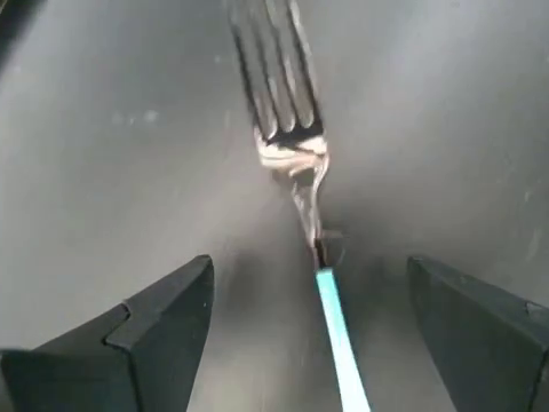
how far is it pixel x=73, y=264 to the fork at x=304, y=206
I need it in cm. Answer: approx 7.7 cm
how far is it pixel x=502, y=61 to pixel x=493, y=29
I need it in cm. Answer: approx 1.0 cm
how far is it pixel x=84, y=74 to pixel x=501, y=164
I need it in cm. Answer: approx 13.3 cm
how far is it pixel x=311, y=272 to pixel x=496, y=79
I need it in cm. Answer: approx 7.9 cm
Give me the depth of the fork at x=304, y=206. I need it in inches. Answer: Roughly 4.4 in.
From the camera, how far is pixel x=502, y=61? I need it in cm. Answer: Depth: 10.7 cm.
